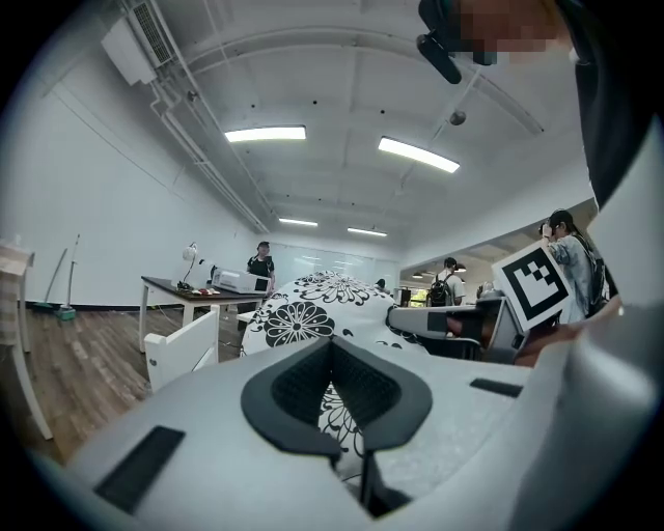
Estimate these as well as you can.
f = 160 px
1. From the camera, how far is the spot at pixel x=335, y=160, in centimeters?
314.9 cm
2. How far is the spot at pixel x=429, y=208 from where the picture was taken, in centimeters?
429.4 cm
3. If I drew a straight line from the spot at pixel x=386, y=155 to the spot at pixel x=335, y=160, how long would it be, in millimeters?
1116 mm
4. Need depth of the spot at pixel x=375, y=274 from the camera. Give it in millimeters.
5535 mm
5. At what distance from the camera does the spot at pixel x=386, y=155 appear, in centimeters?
275.9 cm
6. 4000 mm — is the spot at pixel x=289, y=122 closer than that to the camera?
yes
